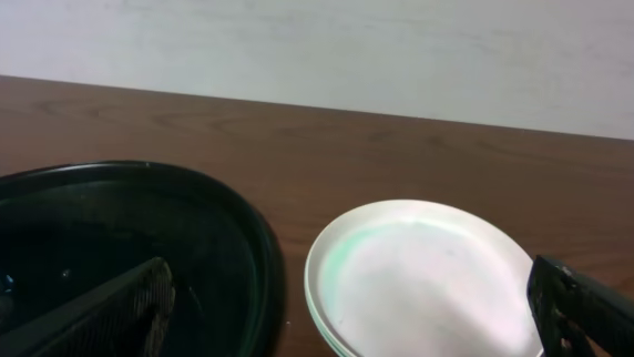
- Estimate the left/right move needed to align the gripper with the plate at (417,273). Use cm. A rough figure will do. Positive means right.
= 6
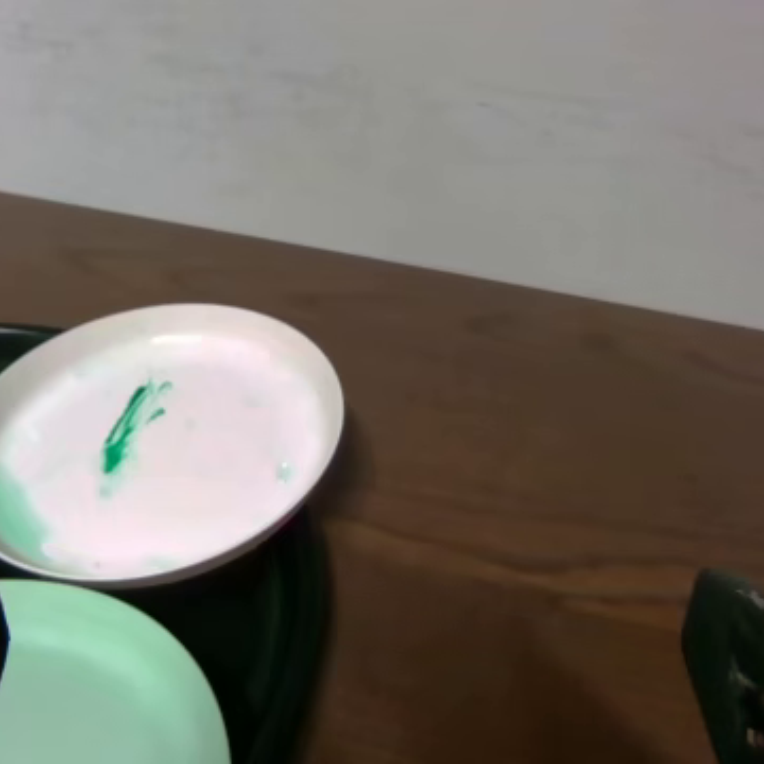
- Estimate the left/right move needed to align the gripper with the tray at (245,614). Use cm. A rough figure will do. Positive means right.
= -4
